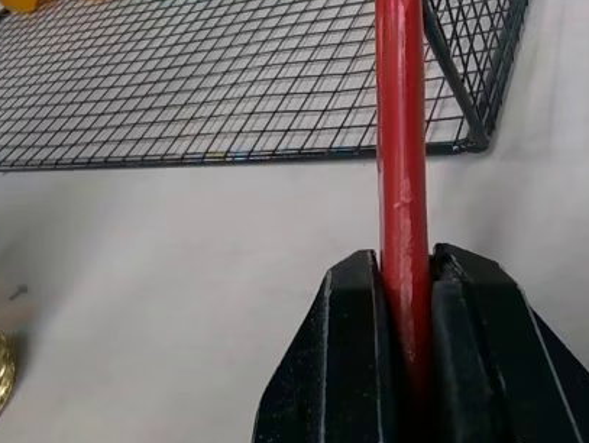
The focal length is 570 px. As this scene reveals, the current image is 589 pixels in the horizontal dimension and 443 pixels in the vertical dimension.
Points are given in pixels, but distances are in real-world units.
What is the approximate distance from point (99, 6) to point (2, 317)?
11.58 inches

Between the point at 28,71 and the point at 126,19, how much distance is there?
78 millimetres

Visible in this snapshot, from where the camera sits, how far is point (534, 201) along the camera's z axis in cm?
16.9

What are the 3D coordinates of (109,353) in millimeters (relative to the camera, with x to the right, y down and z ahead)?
(-64, 46, 206)

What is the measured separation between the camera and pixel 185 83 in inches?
12.17

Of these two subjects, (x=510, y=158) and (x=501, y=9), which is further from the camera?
(x=501, y=9)

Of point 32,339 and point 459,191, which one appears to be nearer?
point 459,191

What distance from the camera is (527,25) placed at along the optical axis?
0.225 meters

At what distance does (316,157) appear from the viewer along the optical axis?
22.4 cm

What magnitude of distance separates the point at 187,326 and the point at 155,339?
13 millimetres

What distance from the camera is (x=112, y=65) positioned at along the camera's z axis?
365 mm

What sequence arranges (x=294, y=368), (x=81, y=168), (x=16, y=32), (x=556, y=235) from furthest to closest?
(x=16, y=32), (x=81, y=168), (x=556, y=235), (x=294, y=368)

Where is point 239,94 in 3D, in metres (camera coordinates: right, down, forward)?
(-0.026, -0.062, 0.281)

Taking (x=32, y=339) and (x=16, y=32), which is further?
(x=16, y=32)

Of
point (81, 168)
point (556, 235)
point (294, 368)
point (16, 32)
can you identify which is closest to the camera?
point (294, 368)

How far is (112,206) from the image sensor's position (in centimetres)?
26.2

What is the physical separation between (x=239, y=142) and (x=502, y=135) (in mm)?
115

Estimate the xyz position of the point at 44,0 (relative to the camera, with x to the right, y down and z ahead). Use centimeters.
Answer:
(-21.5, -19.1, 50.4)

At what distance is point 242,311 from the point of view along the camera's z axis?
19.0cm

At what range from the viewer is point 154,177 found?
263 mm

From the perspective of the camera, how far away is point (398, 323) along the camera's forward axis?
0.076 metres

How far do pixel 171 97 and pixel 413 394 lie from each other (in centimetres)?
25.8

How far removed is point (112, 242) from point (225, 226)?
56mm
